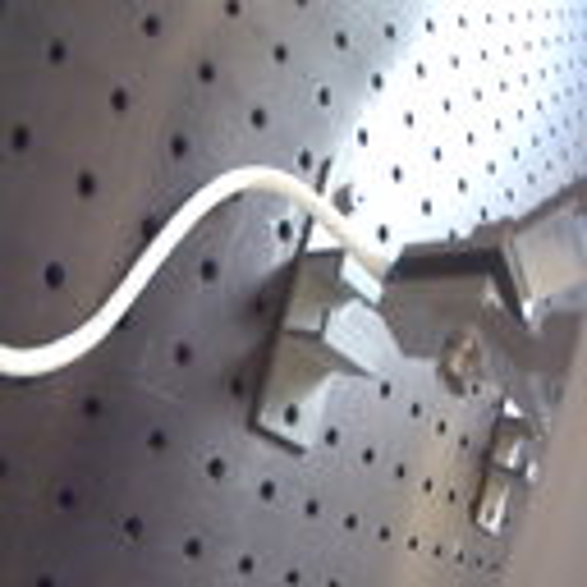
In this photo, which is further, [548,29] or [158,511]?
[548,29]

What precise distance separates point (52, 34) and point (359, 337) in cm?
13.0

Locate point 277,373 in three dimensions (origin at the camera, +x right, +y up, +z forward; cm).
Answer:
(-0.8, -2.1, 17.9)

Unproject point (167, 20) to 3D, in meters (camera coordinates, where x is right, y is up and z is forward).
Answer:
(-0.045, 0.072, 0.153)

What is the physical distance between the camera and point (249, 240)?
176mm

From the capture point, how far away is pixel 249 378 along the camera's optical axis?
177mm

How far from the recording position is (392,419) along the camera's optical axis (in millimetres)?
223

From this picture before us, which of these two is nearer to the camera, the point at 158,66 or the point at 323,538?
the point at 158,66

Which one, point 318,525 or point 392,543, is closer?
point 318,525

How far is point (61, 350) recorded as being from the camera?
0.426 feet

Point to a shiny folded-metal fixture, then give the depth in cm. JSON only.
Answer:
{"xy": [323, 346], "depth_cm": 16.7}

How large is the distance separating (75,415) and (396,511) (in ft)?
0.514

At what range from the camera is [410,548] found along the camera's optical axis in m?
0.238

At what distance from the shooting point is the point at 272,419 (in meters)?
0.178

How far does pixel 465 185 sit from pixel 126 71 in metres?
0.187

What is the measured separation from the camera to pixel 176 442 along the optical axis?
160mm

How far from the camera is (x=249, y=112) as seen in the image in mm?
174

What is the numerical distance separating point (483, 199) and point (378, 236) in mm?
84
